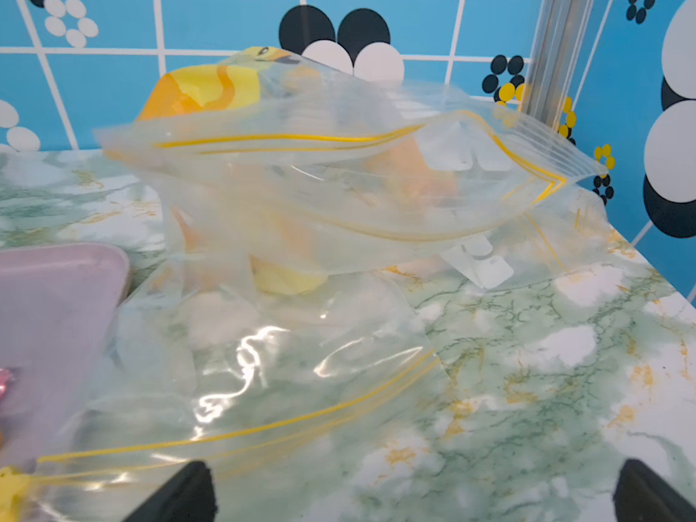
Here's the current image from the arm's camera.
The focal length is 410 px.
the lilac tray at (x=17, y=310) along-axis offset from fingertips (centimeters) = 13
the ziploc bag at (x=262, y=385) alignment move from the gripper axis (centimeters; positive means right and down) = (-7, 7)
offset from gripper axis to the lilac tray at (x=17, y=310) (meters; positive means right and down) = (-0.22, 0.05)
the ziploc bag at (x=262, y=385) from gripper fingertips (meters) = 0.14
